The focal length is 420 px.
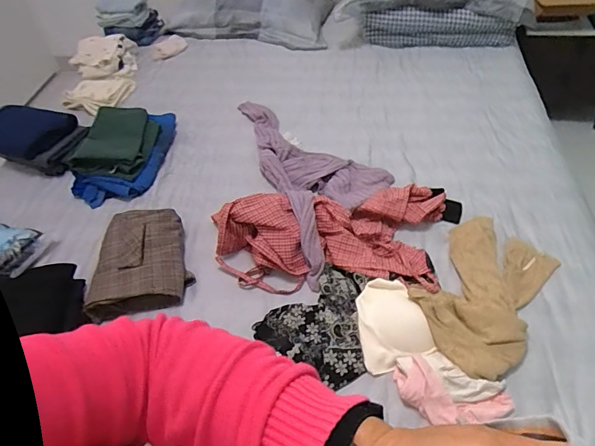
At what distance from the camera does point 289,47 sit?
176.5 cm

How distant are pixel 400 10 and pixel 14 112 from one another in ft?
4.658

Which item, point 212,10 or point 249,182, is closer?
point 249,182

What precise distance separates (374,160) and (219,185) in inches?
18.52

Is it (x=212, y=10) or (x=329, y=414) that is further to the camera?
(x=212, y=10)

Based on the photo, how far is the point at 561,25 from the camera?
69.88 inches

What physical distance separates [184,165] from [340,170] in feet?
1.594

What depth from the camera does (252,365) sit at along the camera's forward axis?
0.950 ft

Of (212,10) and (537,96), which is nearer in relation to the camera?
(537,96)

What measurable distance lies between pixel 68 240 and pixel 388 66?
127.6cm

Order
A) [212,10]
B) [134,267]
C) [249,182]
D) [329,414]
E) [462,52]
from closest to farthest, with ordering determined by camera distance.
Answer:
[329,414], [134,267], [249,182], [462,52], [212,10]

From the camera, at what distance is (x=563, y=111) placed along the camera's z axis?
2054mm

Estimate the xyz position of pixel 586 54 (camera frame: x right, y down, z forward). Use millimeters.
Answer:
(1293, -753, 1871)

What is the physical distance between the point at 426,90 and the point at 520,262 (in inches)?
31.33

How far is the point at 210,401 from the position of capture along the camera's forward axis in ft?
0.909

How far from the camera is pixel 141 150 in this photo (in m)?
1.270

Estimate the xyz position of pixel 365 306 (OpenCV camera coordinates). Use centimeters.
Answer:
(14.8, 18.3, 91.5)

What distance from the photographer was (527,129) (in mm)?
1338

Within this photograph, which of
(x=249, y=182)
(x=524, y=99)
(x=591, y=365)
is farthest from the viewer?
(x=524, y=99)

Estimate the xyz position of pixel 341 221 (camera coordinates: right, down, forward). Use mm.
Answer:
(109, -5, 1025)

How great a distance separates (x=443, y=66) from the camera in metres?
1.628

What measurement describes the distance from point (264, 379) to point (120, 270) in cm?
82.6

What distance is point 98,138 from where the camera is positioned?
131.4 centimetres
